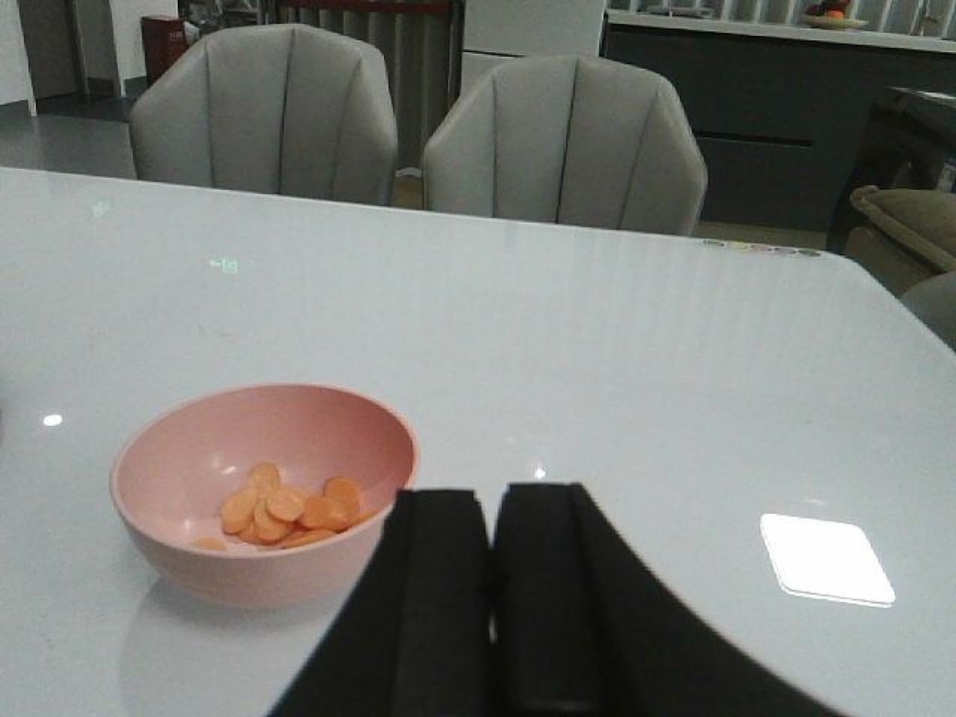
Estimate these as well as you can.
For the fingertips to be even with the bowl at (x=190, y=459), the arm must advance 22.2 cm.
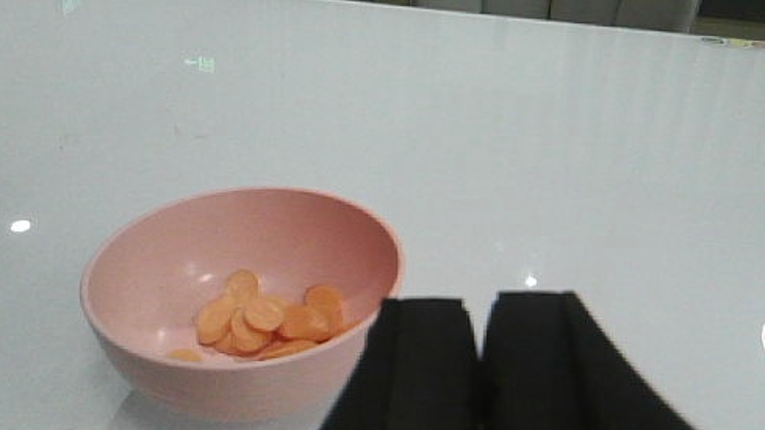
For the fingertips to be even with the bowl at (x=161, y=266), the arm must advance 22.2 cm.
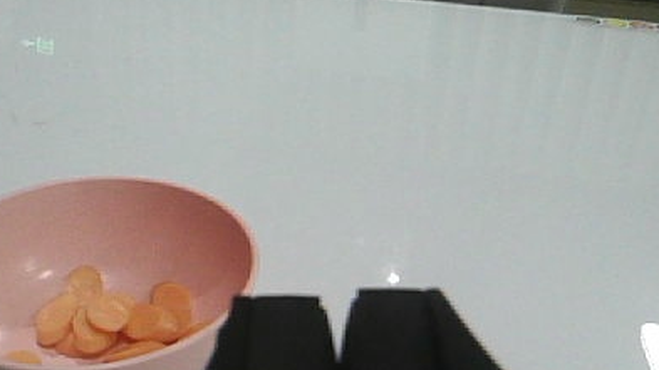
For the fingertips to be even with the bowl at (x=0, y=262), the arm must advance 22.2 cm.
